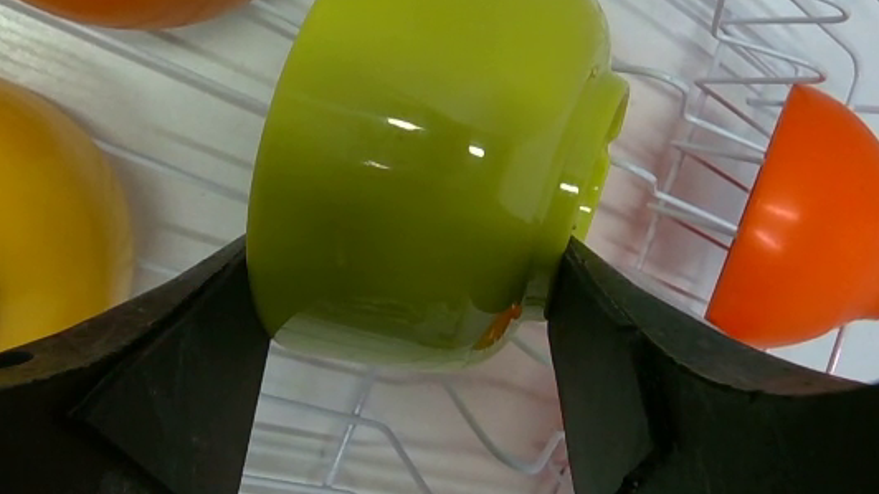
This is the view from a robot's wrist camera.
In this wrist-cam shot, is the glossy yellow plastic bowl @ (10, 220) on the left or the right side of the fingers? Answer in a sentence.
For the glossy yellow plastic bowl @ (10, 220), it's left.
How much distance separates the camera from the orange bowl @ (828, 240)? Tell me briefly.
Estimated at 22.3 cm.
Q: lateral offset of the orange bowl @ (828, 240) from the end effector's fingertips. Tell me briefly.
Best guess: 14.2 cm right.
